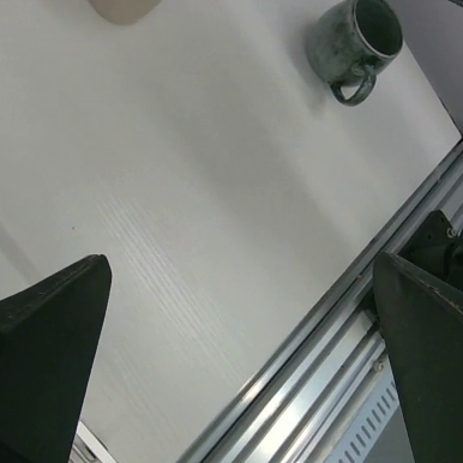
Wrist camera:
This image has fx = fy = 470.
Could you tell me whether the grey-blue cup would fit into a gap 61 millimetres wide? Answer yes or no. No
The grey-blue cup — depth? Approx. 508 millimetres
